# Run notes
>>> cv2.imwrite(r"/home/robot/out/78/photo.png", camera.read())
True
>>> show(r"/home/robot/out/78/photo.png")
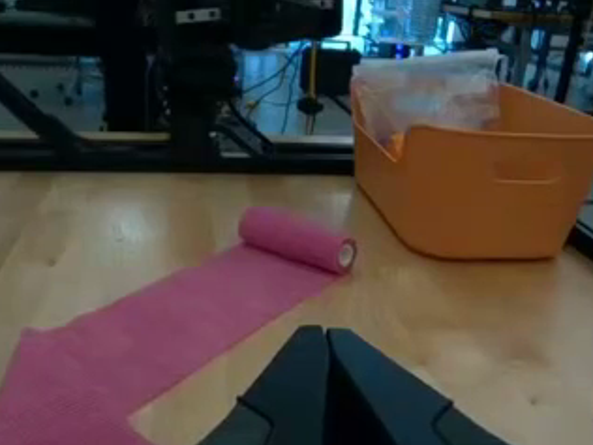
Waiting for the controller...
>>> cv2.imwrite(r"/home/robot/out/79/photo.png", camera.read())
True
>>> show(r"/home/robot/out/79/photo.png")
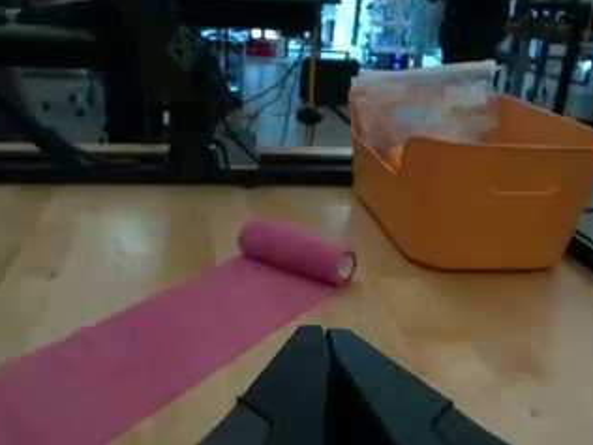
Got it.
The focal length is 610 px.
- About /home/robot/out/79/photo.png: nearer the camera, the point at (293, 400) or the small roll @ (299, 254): the point at (293, 400)
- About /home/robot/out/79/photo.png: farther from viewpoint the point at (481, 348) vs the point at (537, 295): the point at (537, 295)
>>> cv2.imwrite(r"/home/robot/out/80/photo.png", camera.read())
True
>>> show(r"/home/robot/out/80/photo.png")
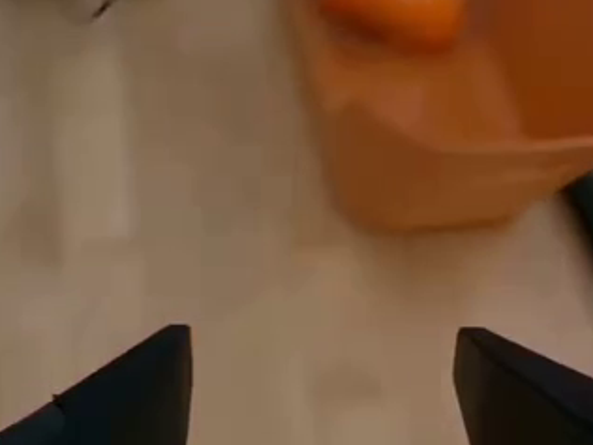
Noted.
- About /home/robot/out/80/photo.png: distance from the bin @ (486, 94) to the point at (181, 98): 8.9 inches
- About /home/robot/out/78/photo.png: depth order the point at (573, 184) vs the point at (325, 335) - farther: the point at (573, 184)
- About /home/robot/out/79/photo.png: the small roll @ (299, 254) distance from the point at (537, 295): 7.9 inches
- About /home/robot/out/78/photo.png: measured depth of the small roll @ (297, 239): 20.0 inches
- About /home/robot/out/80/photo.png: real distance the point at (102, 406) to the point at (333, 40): 16.8 inches
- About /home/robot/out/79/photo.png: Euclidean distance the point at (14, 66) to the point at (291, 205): 27.2 inches
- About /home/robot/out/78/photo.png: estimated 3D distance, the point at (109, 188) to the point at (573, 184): 17.8 inches
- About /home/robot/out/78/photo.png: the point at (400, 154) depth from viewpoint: 20.9 inches
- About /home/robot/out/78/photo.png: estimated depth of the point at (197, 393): 13.8 inches
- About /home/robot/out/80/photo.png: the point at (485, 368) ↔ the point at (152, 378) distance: 2.0 inches
